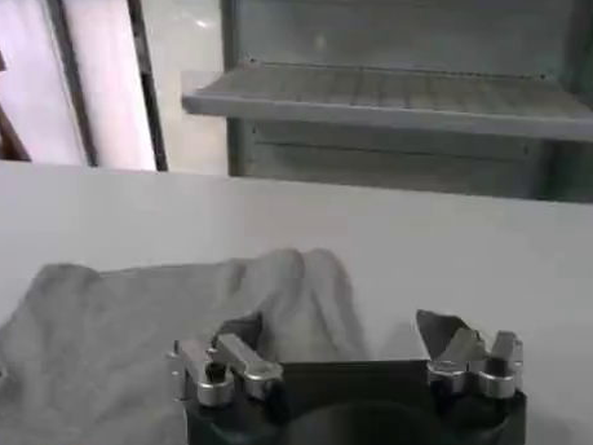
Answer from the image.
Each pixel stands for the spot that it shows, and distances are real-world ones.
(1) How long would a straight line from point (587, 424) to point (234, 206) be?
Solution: around 27.1 cm
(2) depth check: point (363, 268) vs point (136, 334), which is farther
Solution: point (363, 268)
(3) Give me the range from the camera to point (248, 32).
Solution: around 121.5 cm
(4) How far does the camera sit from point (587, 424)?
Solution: around 16.8 cm
